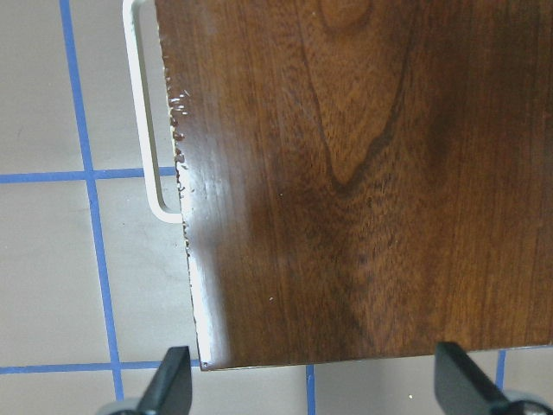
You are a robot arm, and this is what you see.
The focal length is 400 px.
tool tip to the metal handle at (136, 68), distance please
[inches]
8.9 inches
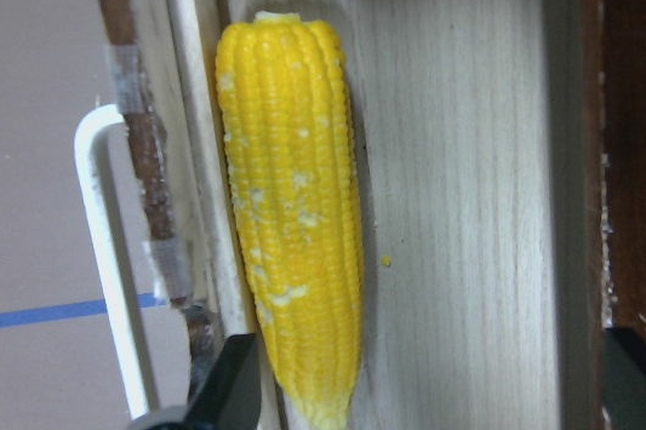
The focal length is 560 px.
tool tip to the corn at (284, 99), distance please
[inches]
3.9 inches
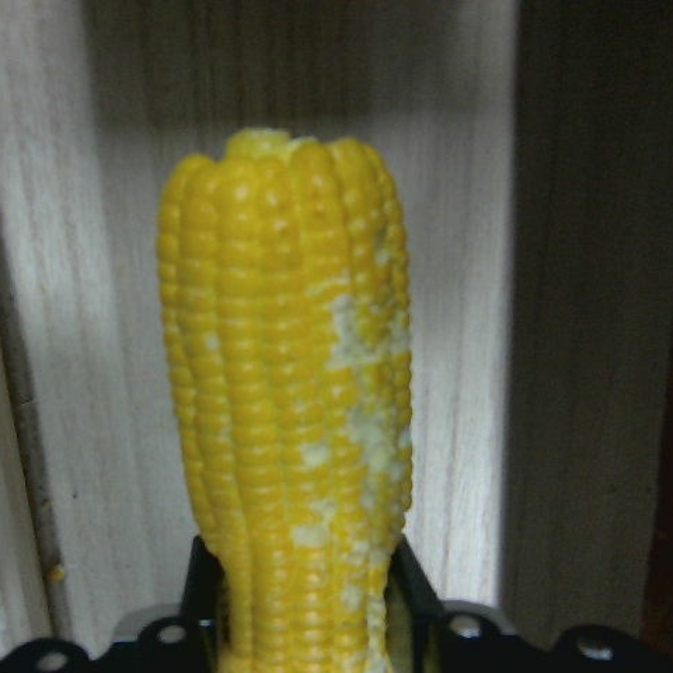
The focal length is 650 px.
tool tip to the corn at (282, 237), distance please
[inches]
3.6 inches
